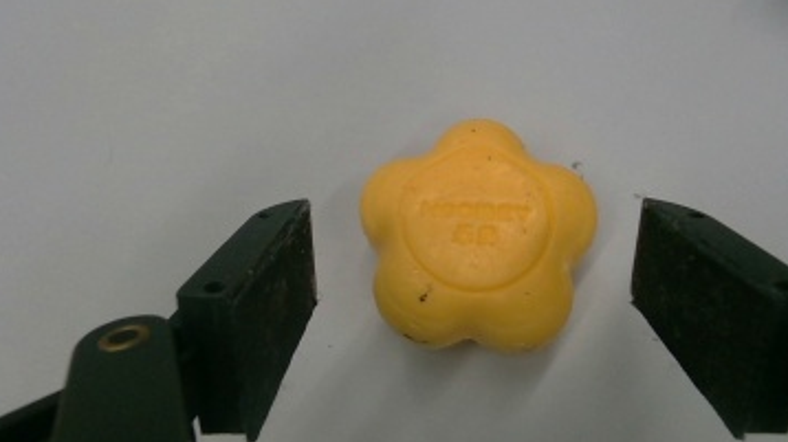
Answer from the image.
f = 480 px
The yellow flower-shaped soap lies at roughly 122 millimeters from the camera.
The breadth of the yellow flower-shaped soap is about 59 millimeters.
